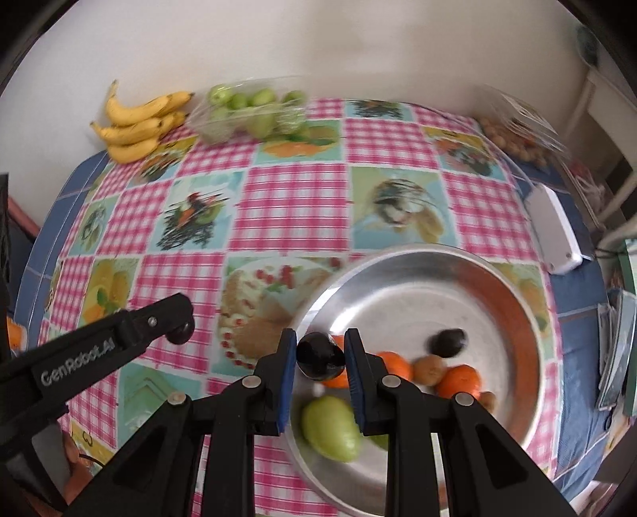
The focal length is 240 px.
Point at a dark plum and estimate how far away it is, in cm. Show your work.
Position in the image: (318, 356)
Endpoints: (301, 372), (336, 343)
Apparent size = sqrt((336 - 301)**2 + (372 - 343)**2) = 45 px
Real size ~ 2.4 cm
Depth = focal length * real size / apparent size = 240 * 2.4 / 45 = 12.8 cm
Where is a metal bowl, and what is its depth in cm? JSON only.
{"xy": [513, 302], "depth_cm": 16.8}
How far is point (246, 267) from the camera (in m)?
0.232
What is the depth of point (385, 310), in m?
0.205
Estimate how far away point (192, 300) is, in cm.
22.2
